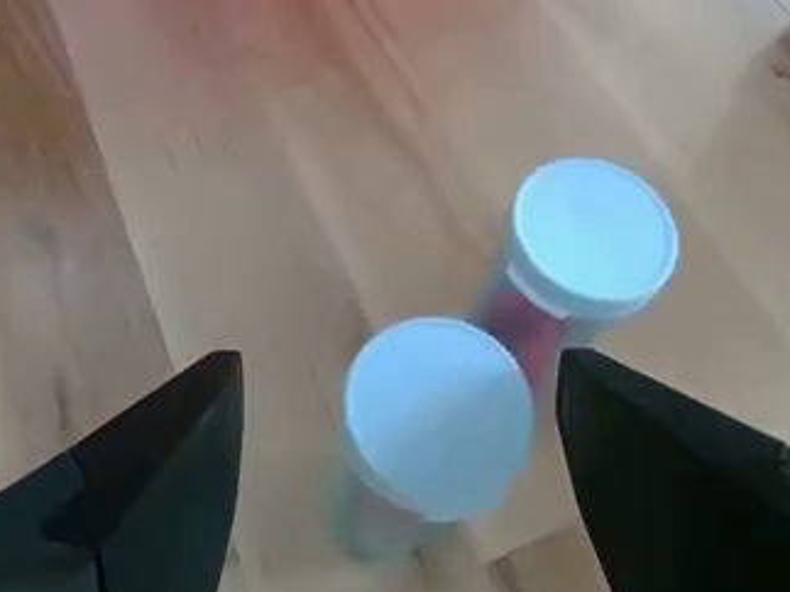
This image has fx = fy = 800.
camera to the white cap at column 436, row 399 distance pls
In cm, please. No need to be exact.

11 centimetres, roughly.

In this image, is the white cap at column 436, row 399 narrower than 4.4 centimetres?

Yes.

